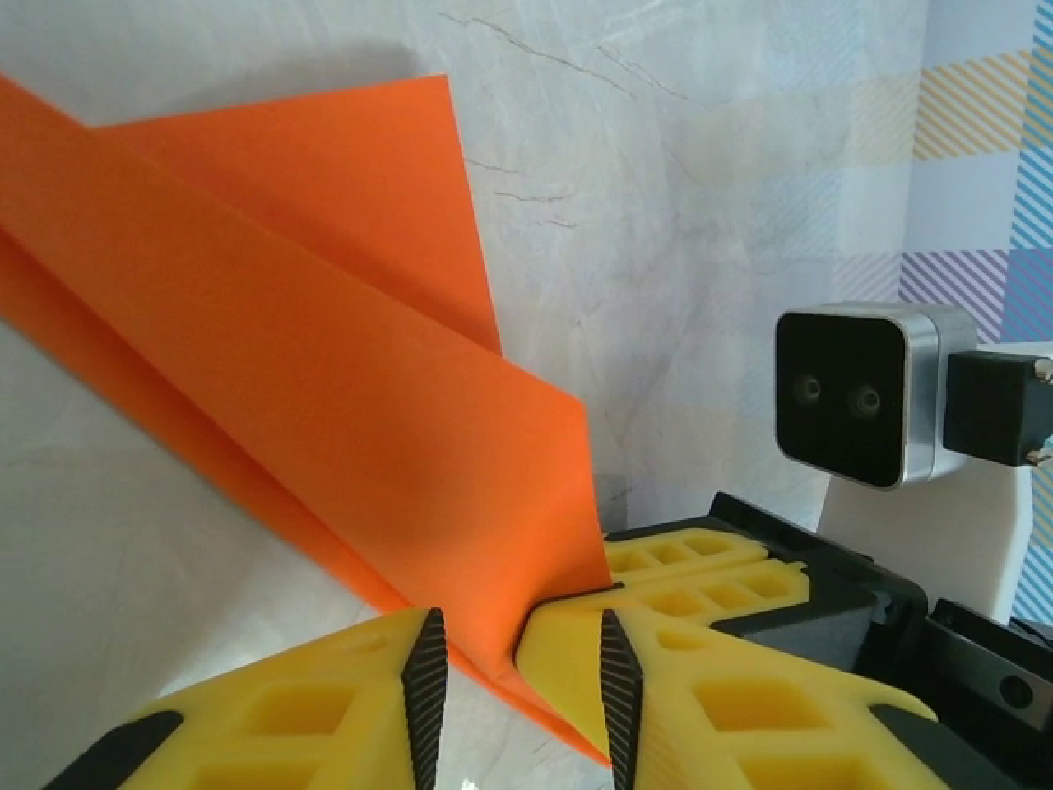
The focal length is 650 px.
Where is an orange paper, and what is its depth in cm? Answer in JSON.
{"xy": [313, 361], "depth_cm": 9.5}
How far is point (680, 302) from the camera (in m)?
0.21
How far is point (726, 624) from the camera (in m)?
0.12
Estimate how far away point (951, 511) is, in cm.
15.4
